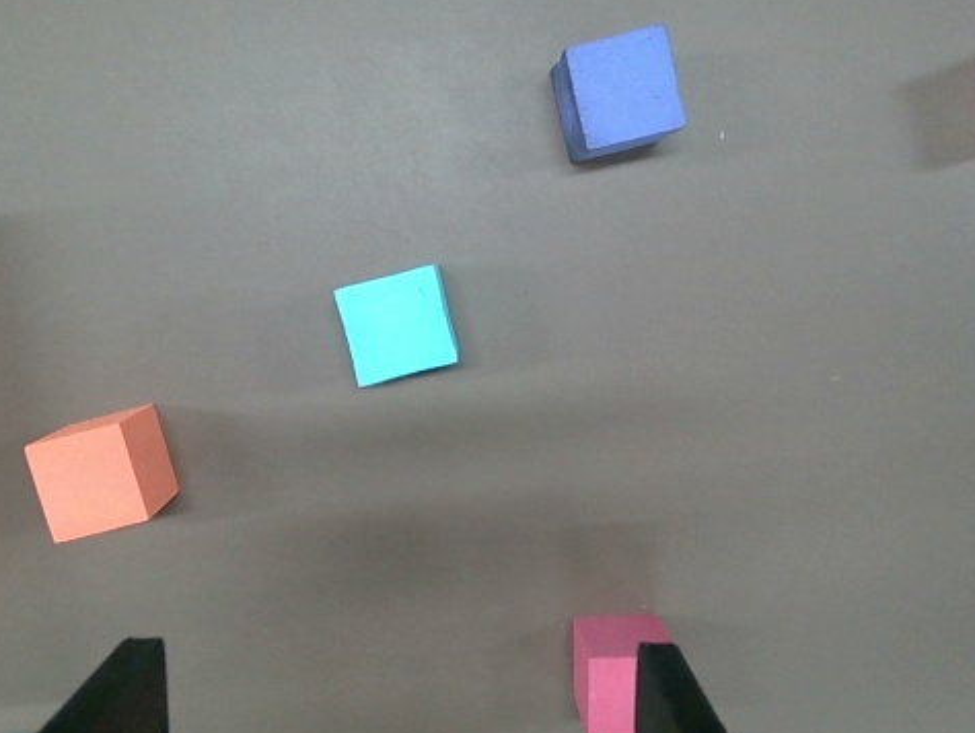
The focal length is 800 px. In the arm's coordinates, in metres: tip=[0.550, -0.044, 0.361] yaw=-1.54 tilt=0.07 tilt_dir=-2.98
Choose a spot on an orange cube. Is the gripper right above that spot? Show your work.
Orange cube: at (103, 472)
Where the gripper would land: (434, 365)
Gap right in the image ≈ -0.196 m
Gap up in the image ≈ -0.050 m
Image right, in the arm's axes = (cos(yaw), sin(yaw)) = (cos(-1.54), sin(-1.54)) = (0.031, -1.000)
Image up, in the arm's axes = (-sin(yaw), cos(yaw)) = (1.000, 0.031)
Move = gap right × image right + gap up × image up = -0.196 × (0.031, -1.000) + (-0.050) × (1.000, 0.031) = (-0.056, 0.194) m
Goal = tip + move = (0.550, -0.044) + (-0.056, 0.194) = (0.494, 0.150) m
Distance to move = √((-0.056)² + 0.194²) = 0.202 m
Lined up (within 0.02 m)? 0.202 ≥ 0.02, so no
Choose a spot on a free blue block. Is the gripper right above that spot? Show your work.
Free blue block: at (616, 83)
Where the gripper would land: (434, 365)
Gap right in the image ≈ 0.107 m
Gap up in the image ≈ 0.169 m
Image right, in the arm's axes = (cos(yaw), sin(yaw)) = (cos(-1.54), sin(-1.54)) = (0.031, -1.000)
Image up, in the arm's axes = (-sin(yaw), cos(yaw)) = (1.000, 0.031)
Move = gap right × image right + gap up × image up = 0.107 × (0.031, -1.000) + 0.169 × (1.000, 0.031) = (0.172, -0.102) m
Goal = tip + move = (0.550, -0.044) + (0.172, -0.102) = (0.722, -0.146) m
Distance to move = √(0.172² + (-0.102)²) = 0.200 m
Lined up (within 0.02 m)? 0.200 ≥ 0.02, so no
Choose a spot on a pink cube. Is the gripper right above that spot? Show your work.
Pink cube: at (605, 643)
Where the gripper would land: (434, 365)
Gap right in the image ≈ 0.110 m
Gap up in the image ≈ -0.179 m
Image right, in the arm's axes = (cos(yaw), sin(yaw)) = (cos(-1.54), sin(-1.54)) = (0.031, -1.000)
Image up, in the arm's axes = (-sin(yaw), cos(yaw)) = (1.000, 0.031)
Move = gap right × image right + gap up × image up = 0.110 × (0.031, -1.000) + (-0.179) × (1.000, 0.031) = (-0.176, -0.116) m
Goal = tip + move = (0.550, -0.044) + (-0.176, -0.116) = (0.374, -0.160) m
Distance to move = √((-0.176)² + (-0.116)²) = 0.211 m
Lined up (within 0.02 m)? 0.211 ≥ 0.02, so no
